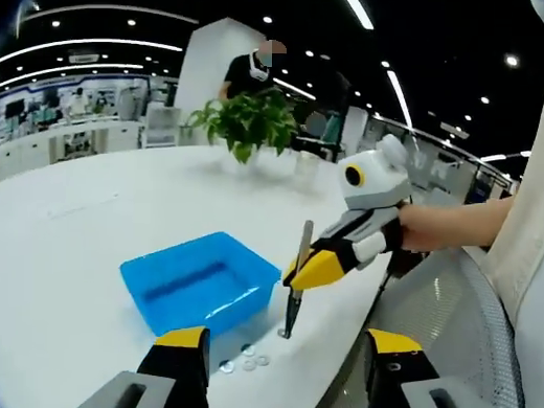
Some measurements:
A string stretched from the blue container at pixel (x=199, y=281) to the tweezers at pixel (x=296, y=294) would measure 15.7 centimetres.
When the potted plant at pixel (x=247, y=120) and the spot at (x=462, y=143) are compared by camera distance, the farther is the spot at (x=462, y=143).
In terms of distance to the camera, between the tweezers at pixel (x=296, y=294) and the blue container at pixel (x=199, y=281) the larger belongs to the blue container.
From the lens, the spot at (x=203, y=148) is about 122.0 centimetres away.
